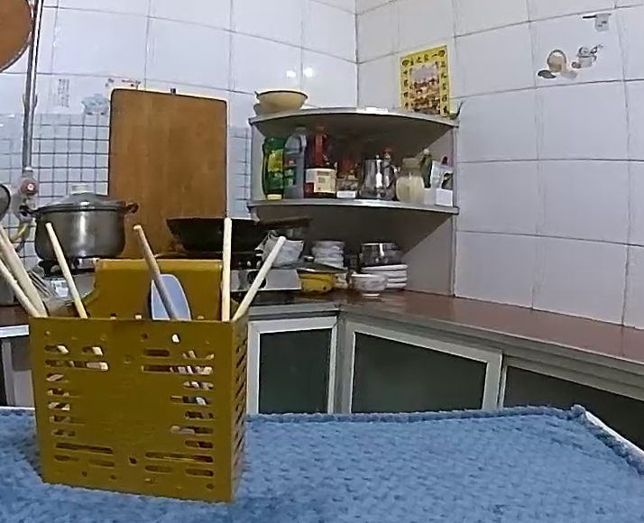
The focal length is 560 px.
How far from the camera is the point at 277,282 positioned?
152.8 cm

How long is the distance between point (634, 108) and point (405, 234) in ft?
3.301

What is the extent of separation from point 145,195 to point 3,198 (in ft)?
1.560

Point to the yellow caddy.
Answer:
(138, 404)

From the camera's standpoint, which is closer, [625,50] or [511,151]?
[625,50]

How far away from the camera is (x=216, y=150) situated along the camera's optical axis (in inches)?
76.55

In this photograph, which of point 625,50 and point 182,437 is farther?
point 625,50

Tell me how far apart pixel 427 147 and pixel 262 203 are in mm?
648

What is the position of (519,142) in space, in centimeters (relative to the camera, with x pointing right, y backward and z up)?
(65.8, -176.6, 42.2)

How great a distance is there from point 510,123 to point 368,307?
84.1 cm

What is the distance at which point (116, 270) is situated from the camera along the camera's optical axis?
0.426 meters

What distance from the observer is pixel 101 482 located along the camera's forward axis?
358 millimetres

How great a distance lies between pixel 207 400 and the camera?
1.182ft

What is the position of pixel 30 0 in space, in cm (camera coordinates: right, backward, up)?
(-89.6, -150.2, 91.3)

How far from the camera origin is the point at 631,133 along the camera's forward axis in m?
1.450

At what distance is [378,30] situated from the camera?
2269 mm

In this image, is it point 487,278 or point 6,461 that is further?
point 487,278

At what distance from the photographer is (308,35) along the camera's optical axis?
87.31 inches

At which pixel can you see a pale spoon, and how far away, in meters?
[167, 297], 0.410 meters
